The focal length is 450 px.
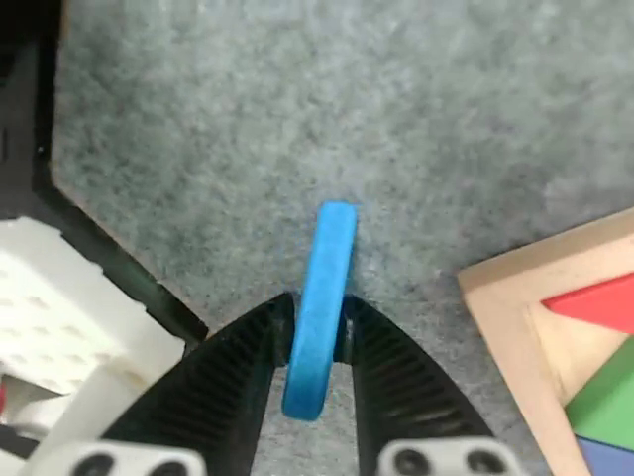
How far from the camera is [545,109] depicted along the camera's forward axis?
0.322ft

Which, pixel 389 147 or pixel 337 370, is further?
pixel 337 370

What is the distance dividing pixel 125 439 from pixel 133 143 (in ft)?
0.248

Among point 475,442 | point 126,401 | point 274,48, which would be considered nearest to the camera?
point 475,442

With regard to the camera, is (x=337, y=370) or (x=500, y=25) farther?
(x=337, y=370)

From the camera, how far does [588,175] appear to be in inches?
4.05

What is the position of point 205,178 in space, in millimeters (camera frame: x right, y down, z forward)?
(-29, -14, 122)

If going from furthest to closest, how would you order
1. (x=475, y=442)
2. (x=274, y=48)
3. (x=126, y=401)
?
(x=126, y=401)
(x=274, y=48)
(x=475, y=442)

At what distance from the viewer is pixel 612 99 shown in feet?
0.315

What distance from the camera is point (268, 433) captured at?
0.177 m

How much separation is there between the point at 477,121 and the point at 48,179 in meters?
0.119

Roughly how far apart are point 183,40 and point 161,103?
0.017 meters

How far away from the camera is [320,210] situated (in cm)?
11.9

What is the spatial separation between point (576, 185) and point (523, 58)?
3.2 centimetres

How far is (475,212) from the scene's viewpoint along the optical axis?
113 millimetres

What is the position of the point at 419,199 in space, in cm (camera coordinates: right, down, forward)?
(2.7, -0.8, 11.4)

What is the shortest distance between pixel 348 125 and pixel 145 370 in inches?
3.59

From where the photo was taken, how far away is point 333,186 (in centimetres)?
11.7

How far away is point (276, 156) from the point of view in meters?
0.115

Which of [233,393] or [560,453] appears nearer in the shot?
[233,393]

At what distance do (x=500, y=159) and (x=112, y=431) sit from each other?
9.8 centimetres

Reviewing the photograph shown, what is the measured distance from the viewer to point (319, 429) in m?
0.170

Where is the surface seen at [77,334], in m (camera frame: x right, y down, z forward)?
(-0.067, 0.029, 0.129)
